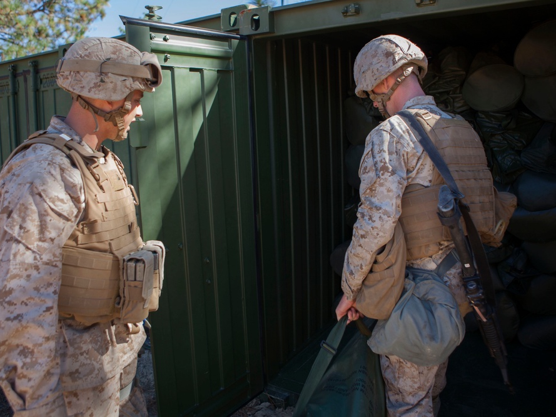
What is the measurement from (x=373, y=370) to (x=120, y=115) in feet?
5.26

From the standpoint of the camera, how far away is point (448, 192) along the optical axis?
6.69ft

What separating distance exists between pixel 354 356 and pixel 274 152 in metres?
1.44

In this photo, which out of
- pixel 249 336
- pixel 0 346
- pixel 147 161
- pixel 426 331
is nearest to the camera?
pixel 0 346

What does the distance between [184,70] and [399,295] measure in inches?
62.0

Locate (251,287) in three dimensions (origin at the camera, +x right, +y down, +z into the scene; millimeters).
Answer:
(-168, 504, 3179)

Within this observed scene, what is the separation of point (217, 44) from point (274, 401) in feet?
7.41

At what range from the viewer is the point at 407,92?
232cm

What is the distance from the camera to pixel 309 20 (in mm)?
2855

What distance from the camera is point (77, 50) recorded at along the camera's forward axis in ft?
5.85

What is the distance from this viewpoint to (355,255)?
2.17m

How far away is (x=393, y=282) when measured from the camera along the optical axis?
2.11 m

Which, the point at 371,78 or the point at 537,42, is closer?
the point at 371,78

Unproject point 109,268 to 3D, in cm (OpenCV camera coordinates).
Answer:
(-60, 21, 176)

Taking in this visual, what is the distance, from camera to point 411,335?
6.76 ft

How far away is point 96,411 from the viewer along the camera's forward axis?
1785 mm

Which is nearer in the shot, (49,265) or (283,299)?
(49,265)

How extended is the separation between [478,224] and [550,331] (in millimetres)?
1740

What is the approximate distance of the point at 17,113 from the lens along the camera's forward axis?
177 inches

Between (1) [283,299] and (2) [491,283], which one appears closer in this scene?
(2) [491,283]

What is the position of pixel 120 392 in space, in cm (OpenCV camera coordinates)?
(-63, 74, 199)

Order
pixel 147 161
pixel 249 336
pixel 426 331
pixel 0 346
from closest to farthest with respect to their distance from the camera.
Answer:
pixel 0 346, pixel 426 331, pixel 147 161, pixel 249 336

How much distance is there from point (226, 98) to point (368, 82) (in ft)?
3.14
